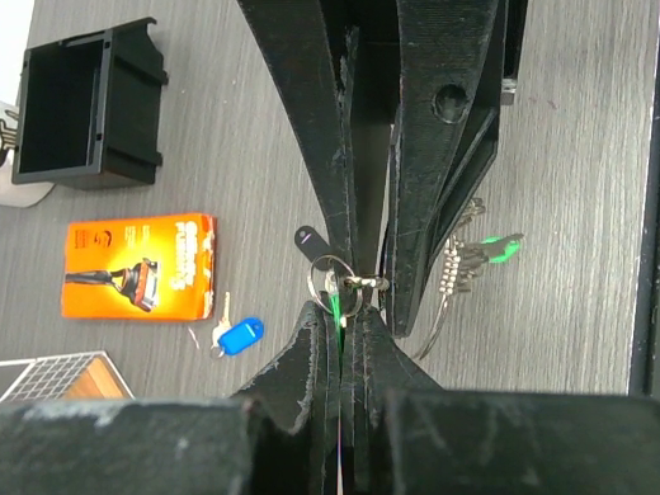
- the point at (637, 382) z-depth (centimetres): 33.5
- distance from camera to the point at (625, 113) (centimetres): 35.4
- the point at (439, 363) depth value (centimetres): 38.7
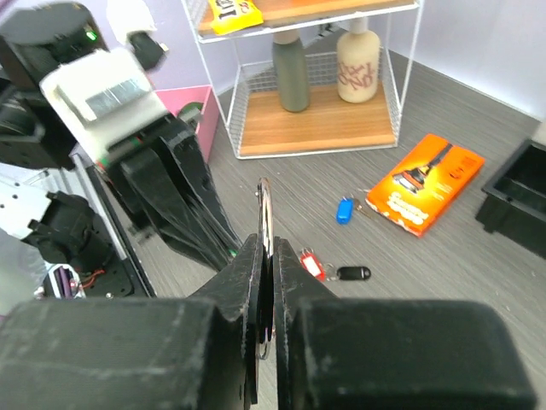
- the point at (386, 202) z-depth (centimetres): 51.4
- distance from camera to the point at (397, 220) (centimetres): 49.4
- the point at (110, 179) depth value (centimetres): 21.0
